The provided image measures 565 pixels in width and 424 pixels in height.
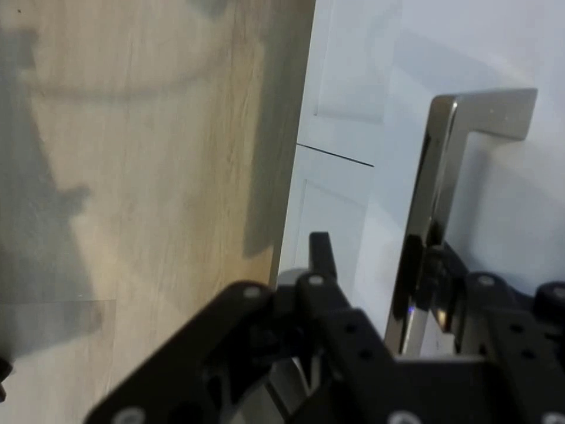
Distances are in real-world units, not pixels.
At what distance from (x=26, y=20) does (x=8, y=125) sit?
0.169 meters

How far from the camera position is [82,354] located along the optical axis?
877mm

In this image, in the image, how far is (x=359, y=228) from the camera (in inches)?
24.38

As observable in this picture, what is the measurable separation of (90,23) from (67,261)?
16.72 inches

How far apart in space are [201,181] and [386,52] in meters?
0.454

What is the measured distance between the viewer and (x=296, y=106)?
91.1 cm

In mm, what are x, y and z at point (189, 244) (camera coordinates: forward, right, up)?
(899, -193, -67)

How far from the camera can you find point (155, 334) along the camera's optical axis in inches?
36.47

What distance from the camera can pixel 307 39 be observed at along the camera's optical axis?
2.882ft

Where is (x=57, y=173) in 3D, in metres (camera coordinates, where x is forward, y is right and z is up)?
(0.772, -0.396, 0.068)

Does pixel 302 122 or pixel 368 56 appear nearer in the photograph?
pixel 368 56

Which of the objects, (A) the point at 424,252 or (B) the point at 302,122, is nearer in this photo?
(A) the point at 424,252

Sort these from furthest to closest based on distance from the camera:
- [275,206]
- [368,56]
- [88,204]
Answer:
[275,206] > [88,204] > [368,56]

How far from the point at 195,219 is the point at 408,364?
2.702 feet

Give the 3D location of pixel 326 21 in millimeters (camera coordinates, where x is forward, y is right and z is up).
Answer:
(721, 75, 319)

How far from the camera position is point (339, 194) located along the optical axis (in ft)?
2.195

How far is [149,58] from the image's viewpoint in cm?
77.7

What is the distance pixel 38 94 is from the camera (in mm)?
731

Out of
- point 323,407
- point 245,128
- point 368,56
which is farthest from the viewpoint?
point 245,128

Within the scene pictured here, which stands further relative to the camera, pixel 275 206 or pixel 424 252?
pixel 275 206

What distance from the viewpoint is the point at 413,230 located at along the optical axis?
0.153 metres

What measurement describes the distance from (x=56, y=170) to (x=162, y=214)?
7.83 inches

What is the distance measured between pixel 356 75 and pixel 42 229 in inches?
23.94
